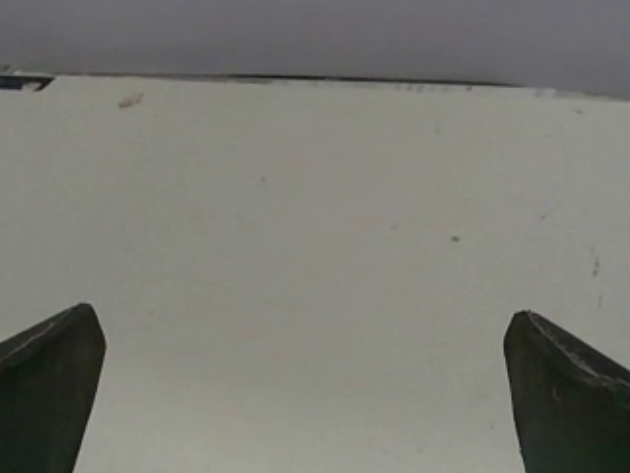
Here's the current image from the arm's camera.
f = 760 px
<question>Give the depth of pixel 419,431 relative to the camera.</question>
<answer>48.3cm.</answer>
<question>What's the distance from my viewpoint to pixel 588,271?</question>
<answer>55.7cm.</answer>
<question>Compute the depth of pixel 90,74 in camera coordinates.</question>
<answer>102.6cm.</answer>
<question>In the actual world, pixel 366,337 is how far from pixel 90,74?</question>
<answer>64.9cm.</answer>
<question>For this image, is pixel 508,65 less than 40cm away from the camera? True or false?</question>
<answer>False.</answer>
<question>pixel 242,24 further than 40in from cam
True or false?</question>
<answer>False.</answer>
